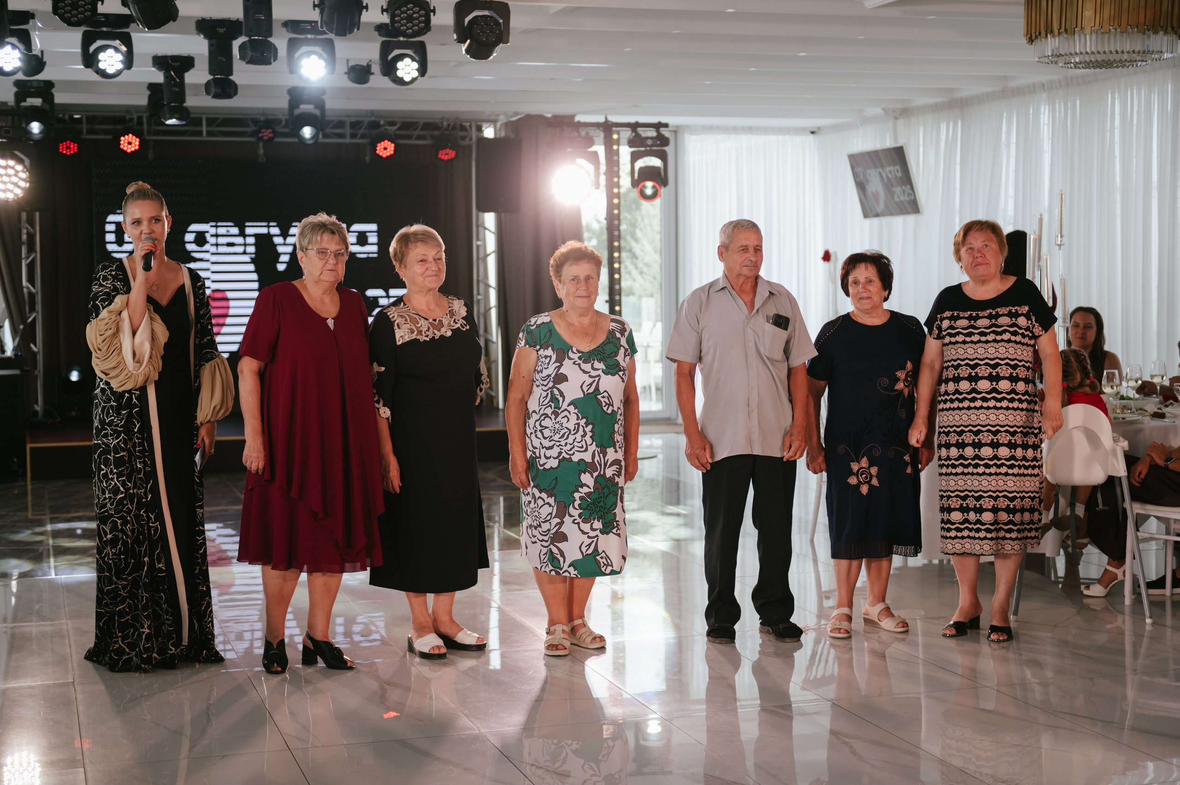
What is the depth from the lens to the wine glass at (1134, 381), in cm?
891.6
